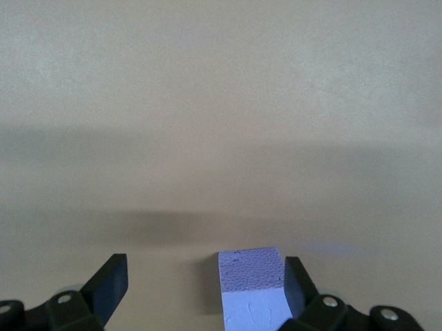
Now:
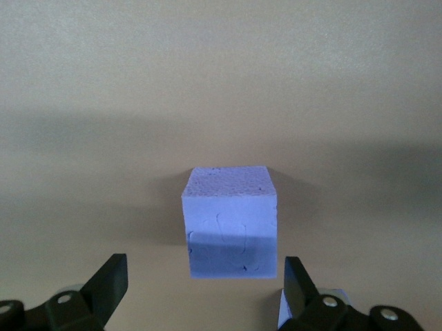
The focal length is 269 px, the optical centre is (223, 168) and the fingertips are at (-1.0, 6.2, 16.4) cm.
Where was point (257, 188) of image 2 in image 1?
[277, 278]
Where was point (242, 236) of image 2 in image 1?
[268, 318]
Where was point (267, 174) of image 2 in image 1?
[280, 258]
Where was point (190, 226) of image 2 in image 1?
[228, 314]
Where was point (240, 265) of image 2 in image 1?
out of view
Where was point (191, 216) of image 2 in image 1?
[229, 306]
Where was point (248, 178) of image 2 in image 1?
[267, 265]
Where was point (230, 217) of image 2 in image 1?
[259, 305]
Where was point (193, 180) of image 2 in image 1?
[223, 270]
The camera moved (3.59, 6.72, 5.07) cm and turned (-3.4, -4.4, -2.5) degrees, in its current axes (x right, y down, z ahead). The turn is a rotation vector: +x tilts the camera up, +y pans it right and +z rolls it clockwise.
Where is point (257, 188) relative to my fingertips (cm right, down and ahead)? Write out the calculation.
Match in image 1: (277, 278)
Lens distortion: small
With the camera's turn undone = (277, 278) rotated by (3.4, 4.4, 2.5) degrees = (293, 264)
Shift in y = 264 − 188 = 76 px
Pixels from centre = 264 − 168 = 96 px
Depth = (focal length × move down − pixels from centre × move ahead) / shift = (269 × 6.72 − 96 × 5.07) / 76 = (1807.68 − 486.72) / 76 = 1320.96 / 76 = 17.4 cm
Right of the camera = (x − centre x) × depth / focal length = (257 − 223) × 17.4 / 269 = 2.2 cm
Down from the camera = (y − centre y) × depth / focal length = (188 − 168) × 17.4 / 269 = 1.3 cm
From the fingertips = (right, down, depth) − fingertips = (2.2, 1.3, 17.4) − (-1.0, 6.2, 16.4) = (3.2, -4.9, 1.0) cm
Between the fingers? no
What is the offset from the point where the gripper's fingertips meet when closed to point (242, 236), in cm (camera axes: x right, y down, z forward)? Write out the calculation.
Match in image 1: (268, 318)
Lens distortion: small
With the camera's turn undone = (268, 318) rotated by (3.4, 4.4, 2.5) degrees = (282, 302)
Shift in y = 302 − 236 = 66 px
Pixels from centre = 302 − 168 = 134 px
Depth = (focal length × move down − pixels from centre × move ahead) / shift = (269 × 6.72 − 134 × 5.07) / 66 = (1807.68 − 679.38) / 66 = 1128.3 / 66 = 17.1 cm
Right of the camera = (x − centre x) × depth / focal length = (242 − 223) × 17.1 / 269 = 1.2 cm
Down from the camera = (y − centre y) × depth / focal length = (236 − 168) × 17.1 / 269 = 4.3 cm
From the fingertips = (right, down, depth) − fingertips = (1.2, 4.3, 17.1) − (-1.0, 6.2, 16.4) = (2.2, -1.9, 0.7) cm
Between the fingers? maybe
